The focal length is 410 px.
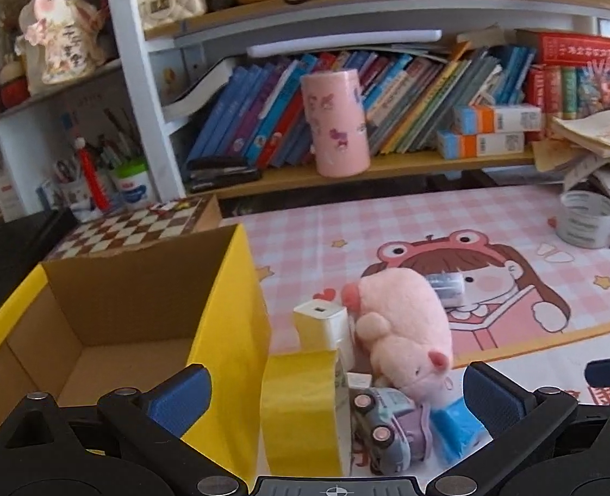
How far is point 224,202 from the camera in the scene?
71.7 centimetres

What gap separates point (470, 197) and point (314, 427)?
0.48 metres

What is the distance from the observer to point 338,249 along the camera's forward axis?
1.673ft

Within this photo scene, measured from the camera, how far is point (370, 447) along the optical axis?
0.24 meters

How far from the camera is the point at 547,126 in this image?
0.59m

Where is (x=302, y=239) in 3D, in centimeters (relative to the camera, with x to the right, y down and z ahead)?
(-0.3, -1.2, 55.0)

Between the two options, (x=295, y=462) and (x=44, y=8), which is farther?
(x=44, y=8)

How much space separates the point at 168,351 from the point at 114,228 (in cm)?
30.0

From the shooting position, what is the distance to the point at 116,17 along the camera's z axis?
1.659 feet

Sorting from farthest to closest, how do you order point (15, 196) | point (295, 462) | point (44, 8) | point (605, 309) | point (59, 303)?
point (15, 196) > point (44, 8) > point (59, 303) > point (605, 309) > point (295, 462)

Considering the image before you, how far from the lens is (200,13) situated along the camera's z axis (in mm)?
531

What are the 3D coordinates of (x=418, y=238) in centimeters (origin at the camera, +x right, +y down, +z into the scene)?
(14.3, -1.3, 50.0)

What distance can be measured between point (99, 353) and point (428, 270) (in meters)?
0.38

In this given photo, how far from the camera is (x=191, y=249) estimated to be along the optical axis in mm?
350

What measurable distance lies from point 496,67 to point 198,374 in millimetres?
683

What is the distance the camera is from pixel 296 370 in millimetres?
229

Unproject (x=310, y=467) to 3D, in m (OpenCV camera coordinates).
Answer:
(0.001, 0.124, 0.205)

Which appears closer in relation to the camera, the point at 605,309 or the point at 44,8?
the point at 605,309

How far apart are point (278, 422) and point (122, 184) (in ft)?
2.16

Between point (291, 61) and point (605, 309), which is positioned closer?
point (605, 309)

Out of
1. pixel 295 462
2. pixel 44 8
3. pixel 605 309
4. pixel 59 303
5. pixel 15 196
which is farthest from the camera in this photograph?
pixel 15 196

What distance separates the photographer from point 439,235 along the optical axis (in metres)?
0.50

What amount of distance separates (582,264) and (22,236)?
917 millimetres
